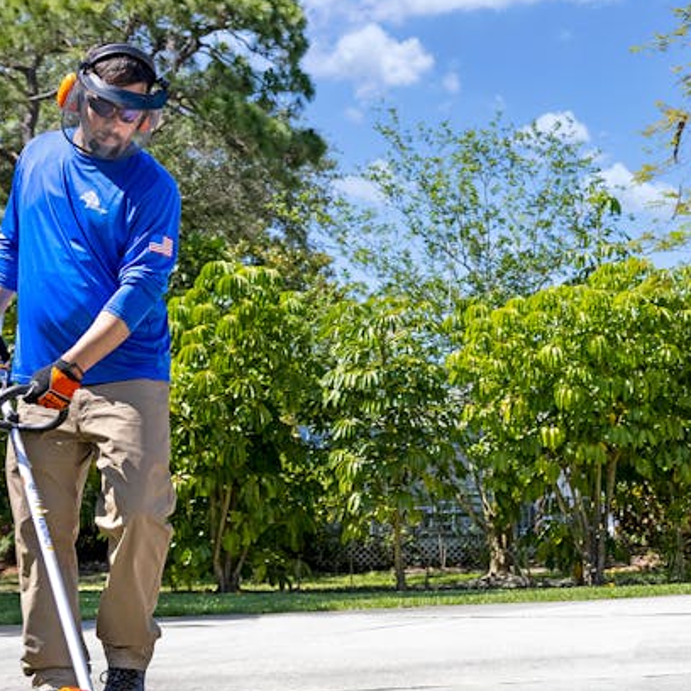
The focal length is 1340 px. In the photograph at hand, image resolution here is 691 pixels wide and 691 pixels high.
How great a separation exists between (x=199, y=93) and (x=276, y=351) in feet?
44.5

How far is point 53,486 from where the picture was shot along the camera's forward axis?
178 inches

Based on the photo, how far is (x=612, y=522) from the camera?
1532 centimetres

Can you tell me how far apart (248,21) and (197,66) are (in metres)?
1.36

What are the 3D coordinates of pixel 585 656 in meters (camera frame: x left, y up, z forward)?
(-1.08, -1.40, 6.10)

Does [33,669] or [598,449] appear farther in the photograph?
[598,449]

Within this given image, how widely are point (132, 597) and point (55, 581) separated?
10.4 inches

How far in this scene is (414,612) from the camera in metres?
9.92

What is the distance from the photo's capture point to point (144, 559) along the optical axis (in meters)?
4.35

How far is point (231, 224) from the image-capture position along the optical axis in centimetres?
2665

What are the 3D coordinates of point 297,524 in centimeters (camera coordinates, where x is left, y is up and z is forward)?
(50, -186, 1400)

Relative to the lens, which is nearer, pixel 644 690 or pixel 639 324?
pixel 644 690

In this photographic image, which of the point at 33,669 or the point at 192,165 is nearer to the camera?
the point at 33,669

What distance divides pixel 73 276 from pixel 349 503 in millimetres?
9374

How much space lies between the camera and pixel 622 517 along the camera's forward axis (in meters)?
15.4

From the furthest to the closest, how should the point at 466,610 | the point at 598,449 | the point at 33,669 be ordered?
1. the point at 598,449
2. the point at 466,610
3. the point at 33,669

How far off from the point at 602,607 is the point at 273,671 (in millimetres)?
4208

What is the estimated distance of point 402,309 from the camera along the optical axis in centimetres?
1410

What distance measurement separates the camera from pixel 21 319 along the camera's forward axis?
15.2 ft

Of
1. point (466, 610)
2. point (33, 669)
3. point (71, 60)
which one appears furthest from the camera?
point (71, 60)

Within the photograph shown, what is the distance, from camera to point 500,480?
14032 mm

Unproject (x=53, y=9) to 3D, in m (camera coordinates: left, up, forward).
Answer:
(5.61, 6.46, 25.68)

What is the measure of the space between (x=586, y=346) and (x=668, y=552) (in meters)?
3.06
